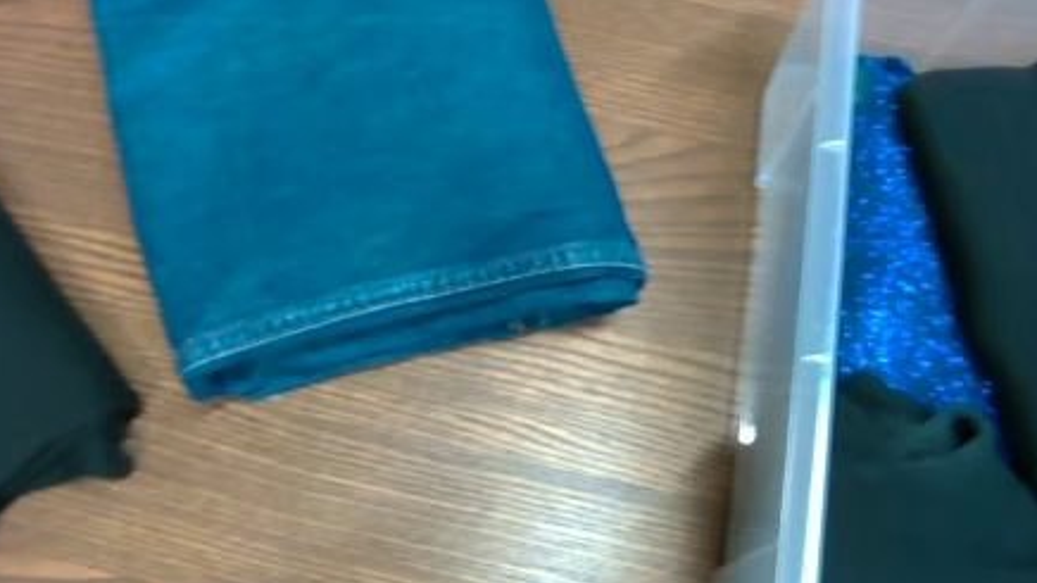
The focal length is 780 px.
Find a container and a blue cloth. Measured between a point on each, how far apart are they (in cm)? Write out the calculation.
Container: pixel (947, 13), depth ~ 36.5 cm
Blue cloth: pixel (381, 222), depth ~ 33.6 cm
Difference across the image ~ 28.5 cm
Depth difference = 36.5 - 33.6 = 2.9 cm
Straight-line distance = sqrt(difference across the image**2 + depth difference**2) = sqrt(28.5**2 + 2.9**2) = 28.6 cm
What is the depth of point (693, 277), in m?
0.401
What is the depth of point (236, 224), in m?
0.336
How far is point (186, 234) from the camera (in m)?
0.337
